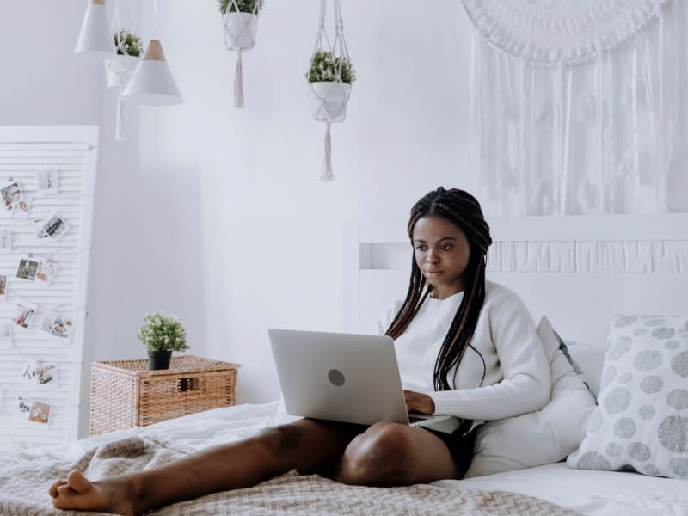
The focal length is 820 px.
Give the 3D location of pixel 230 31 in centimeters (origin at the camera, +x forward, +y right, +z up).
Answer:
(264, -36, 73)

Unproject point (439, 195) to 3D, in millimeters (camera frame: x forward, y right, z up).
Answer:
(2037, 236, 155)

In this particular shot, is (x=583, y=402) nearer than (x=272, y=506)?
No

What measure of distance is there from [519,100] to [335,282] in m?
0.92

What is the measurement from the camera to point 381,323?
212 centimetres

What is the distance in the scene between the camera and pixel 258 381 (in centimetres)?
317

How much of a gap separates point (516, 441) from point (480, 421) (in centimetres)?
10

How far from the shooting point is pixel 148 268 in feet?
11.5

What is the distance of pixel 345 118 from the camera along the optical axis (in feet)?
9.39

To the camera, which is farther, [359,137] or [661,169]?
[359,137]

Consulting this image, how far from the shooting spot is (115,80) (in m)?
2.89

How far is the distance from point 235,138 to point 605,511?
225 centimetres

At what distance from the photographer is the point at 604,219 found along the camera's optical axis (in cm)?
225

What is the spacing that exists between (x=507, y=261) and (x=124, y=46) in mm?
1551

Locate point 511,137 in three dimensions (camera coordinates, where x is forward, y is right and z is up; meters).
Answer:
(2.48, 0.51, 0.37)

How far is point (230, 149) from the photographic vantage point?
3250 mm

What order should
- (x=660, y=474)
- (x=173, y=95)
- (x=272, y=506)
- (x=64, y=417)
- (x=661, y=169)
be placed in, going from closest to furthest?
(x=272, y=506) → (x=660, y=474) → (x=661, y=169) → (x=173, y=95) → (x=64, y=417)

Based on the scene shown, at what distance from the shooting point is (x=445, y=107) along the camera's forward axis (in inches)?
105

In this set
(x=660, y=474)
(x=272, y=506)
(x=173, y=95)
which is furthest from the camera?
(x=173, y=95)

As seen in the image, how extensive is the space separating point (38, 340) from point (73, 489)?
1993mm

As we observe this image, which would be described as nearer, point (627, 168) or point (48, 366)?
point (627, 168)

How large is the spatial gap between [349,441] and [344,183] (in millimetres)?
1376

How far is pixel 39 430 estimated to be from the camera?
3.08m
